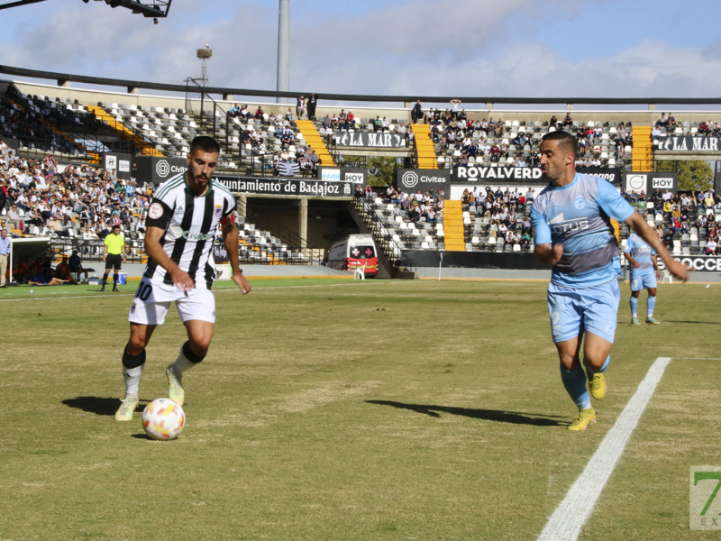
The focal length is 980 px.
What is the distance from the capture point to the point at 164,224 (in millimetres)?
7419

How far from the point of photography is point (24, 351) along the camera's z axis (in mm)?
12731

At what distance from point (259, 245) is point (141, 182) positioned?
733 cm

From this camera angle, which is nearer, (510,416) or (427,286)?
(510,416)

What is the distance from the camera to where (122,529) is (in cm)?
450

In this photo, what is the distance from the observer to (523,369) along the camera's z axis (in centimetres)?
1184

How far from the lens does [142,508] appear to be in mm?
4888

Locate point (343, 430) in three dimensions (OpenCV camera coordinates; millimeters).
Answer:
(-124, 1187, 7292)

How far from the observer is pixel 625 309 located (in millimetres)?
25384

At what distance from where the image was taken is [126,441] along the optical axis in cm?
675

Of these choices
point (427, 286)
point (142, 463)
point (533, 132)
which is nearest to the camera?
point (142, 463)

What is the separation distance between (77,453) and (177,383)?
163cm

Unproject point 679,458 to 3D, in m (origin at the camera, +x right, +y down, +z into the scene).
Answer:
(2.04, 1.20, 6.34)

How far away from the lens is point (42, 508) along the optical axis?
4.84 meters

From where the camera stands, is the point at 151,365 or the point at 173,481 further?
the point at 151,365

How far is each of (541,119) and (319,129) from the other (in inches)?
629

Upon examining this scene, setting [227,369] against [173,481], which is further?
[227,369]

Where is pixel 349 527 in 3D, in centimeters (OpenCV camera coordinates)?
(-5, 121, 462)

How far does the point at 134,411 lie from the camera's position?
7.98m

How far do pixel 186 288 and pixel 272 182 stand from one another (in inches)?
2039

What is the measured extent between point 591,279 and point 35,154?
4522 cm

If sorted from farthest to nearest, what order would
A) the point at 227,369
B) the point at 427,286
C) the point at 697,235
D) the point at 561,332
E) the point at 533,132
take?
the point at 533,132, the point at 697,235, the point at 427,286, the point at 227,369, the point at 561,332

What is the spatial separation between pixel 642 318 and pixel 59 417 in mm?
16654
